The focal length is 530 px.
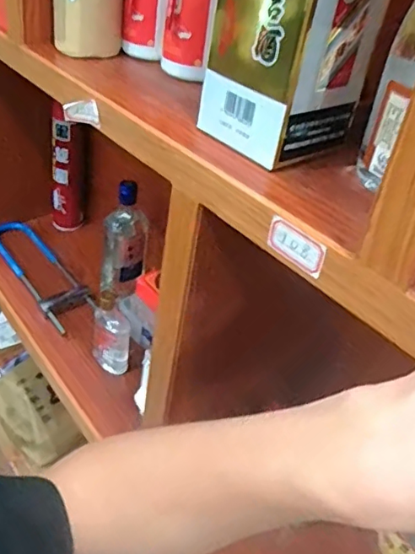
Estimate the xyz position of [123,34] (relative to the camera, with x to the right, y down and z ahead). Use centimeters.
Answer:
(-9.2, -27.1, 55.8)

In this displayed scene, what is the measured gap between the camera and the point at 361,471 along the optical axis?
230 millimetres

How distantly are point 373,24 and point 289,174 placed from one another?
0.120 metres

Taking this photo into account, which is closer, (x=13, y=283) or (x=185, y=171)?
(x=185, y=171)

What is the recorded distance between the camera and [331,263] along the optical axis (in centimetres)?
33.8

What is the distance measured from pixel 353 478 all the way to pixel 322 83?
0.853 ft

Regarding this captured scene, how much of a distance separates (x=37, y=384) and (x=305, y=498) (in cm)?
92.7

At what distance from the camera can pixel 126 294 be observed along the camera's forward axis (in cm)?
92.7

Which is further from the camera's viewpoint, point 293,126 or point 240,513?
point 293,126

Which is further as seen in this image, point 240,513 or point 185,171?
point 185,171

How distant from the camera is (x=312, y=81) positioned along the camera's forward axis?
1.202ft

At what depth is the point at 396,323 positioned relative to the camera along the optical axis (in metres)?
0.318

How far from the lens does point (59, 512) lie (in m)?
0.327

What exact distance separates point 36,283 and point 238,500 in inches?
34.14

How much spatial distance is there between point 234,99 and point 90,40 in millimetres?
250

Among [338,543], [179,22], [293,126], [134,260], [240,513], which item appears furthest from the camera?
[134,260]

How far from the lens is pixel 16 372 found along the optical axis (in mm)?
1104

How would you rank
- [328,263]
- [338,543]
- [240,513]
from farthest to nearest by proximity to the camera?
1. [338,543]
2. [328,263]
3. [240,513]

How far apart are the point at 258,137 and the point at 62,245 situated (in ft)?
2.733

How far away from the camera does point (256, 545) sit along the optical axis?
0.682 meters

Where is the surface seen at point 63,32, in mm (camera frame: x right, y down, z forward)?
(-157, -269, 542)

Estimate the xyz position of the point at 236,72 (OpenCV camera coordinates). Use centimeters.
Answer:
(2.2, -15.3, 38.5)

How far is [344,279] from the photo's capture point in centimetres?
33.3
